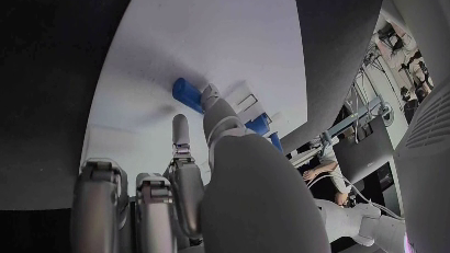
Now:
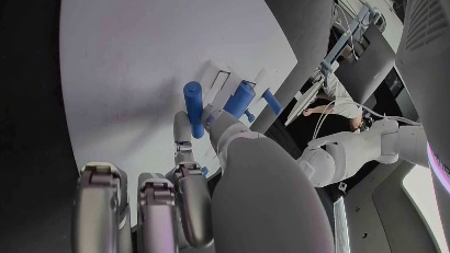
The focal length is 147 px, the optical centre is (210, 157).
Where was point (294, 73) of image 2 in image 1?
[300, 131]
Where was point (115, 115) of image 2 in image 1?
[152, 78]
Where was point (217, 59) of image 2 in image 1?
[251, 83]
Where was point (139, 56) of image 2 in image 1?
[198, 41]
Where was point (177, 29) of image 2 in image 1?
[235, 39]
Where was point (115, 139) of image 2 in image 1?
[139, 101]
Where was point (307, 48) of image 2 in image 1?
[318, 114]
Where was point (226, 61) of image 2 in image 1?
[256, 89]
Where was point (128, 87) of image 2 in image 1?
[176, 61]
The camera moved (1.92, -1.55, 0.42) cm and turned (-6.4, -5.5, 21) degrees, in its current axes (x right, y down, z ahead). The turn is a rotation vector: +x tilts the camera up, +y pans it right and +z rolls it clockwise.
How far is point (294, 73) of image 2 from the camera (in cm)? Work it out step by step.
In image 1: (300, 131)
Lens distortion: too large to triangulate
Depth by eye ≈ 34.0 cm
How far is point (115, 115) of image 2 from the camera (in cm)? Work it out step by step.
In image 1: (152, 78)
Lens distortion: too large to triangulate
Depth by eye ≈ 9.1 cm
